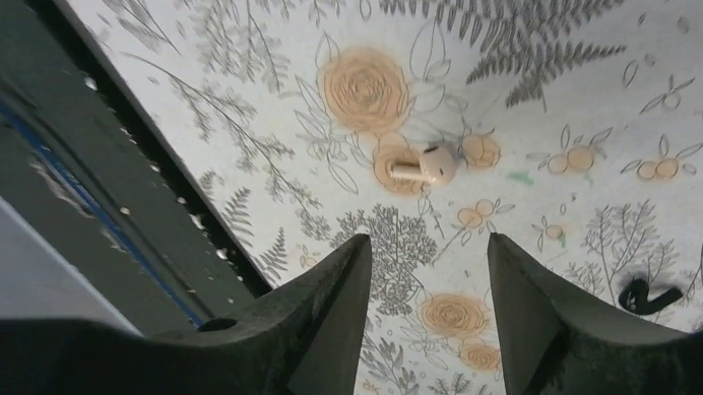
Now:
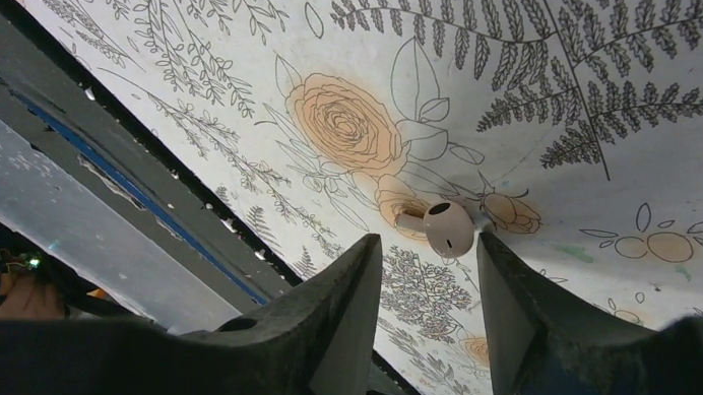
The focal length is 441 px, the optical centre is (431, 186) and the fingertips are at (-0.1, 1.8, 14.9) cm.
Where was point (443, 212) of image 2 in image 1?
[432, 153]
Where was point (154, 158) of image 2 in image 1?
[138, 150]
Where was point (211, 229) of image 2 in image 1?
[169, 232]
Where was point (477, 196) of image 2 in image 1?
[458, 139]
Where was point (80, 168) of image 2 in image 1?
[25, 169]
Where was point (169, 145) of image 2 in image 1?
[166, 132]
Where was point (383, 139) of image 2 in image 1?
[394, 98]
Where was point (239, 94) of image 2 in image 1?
[274, 70]
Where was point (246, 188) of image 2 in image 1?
[240, 168]
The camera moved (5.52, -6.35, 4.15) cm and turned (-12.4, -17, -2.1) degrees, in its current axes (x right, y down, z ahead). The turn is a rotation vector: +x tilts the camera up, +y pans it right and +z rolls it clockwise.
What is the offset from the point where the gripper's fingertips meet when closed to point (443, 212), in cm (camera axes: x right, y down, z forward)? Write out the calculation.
Match in image 1: (432, 153)
Lens distortion: small
Corrected for the turn = (432, 153) rotated by (12.4, 17, 2.1) degrees = (574, 52)
Parallax in y = 52 − 212 = -160 px
Pixels from centre = 52 − 186 = -134 px
Depth = (focal length × move down − pixels from centre × move ahead) / parallax = (441 × (-6.35) − (-134) × 4.15) / (-160) = (-2800.35 − (-556.1)) / (-160) = -2244.25 / (-160) = 14.0 cm
Right of the camera = (x − centre x) × depth / focal length = (443 − 431) × 14.0 / 441 = 0.4 cm
Down from the camera = (y − centre y) × depth / focal length = (212 − 186) × 14.0 / 441 = 0.8 cm
From the fingertips = (right, down, depth) − fingertips = (0.4, 0.8, 14.0) − (-0.1, 1.8, 14.9) = (0.5, -1.0, -0.9) cm
Between the fingers? maybe
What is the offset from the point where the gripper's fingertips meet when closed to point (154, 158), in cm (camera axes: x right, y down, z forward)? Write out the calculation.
Match in image 1: (138, 150)
Lens distortion: small
Corrected for the turn = (138, 150) rotated by (12.4, 17, 2.1) degrees = (295, 54)
Parallax in x = 295 − 154 = 141 px
Pixels from centre = 295 − 431 = -136 px
Depth = (focal length × move right − pixels from centre × move ahead) / parallax = (441 × 5.52 − (-136) × 4.15) / 141 = (2434.32 − (-564.4)) / 141 = 2998.72 / 141 = 21.3 cm
Right of the camera ≈ -13.6 cm
Down from the camera ≈ -1.4 cm
From the fingertips = (right, down, depth) − fingertips = (-13.6, -1.4, 21.3) − (-0.1, 1.8, 14.9) = (-13.5, -3.2, 6.4) cm
Between the fingers? no
